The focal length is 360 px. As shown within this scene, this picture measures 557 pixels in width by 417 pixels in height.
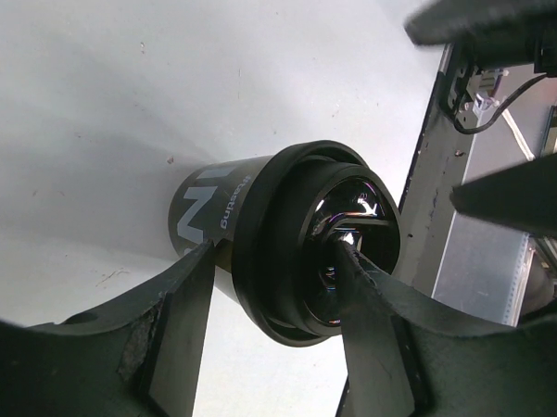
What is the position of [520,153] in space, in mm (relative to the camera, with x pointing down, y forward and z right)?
(-98, 640, 431)

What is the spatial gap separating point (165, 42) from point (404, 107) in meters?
0.253

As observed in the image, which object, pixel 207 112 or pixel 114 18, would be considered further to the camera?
pixel 207 112

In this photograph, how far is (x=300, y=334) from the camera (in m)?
0.150

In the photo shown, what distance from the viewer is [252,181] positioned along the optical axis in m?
0.147

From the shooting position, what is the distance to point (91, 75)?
172mm

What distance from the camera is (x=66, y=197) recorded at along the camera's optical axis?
0.171 metres

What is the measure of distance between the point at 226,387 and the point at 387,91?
28.8 centimetres

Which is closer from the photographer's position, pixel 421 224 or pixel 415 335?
pixel 415 335

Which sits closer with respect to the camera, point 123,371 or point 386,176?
point 123,371

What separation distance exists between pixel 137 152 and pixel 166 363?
134 mm

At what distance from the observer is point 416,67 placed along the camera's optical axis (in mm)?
372

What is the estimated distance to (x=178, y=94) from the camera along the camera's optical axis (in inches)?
7.99

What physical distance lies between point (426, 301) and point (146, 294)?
0.227 ft

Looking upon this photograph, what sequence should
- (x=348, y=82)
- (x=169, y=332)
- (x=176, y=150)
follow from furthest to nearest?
(x=348, y=82) → (x=176, y=150) → (x=169, y=332)

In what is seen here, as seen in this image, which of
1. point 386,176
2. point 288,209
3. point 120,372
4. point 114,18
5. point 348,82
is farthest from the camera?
point 386,176

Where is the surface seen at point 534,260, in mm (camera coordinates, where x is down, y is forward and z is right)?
(120, 822, 585)

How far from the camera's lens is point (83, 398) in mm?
56

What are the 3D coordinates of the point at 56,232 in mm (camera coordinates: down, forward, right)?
(11, 170, -105)

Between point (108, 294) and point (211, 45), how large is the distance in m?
0.152

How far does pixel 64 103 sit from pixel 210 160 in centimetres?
8.3

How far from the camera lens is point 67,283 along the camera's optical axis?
0.575 feet

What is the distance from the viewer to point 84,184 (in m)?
0.176
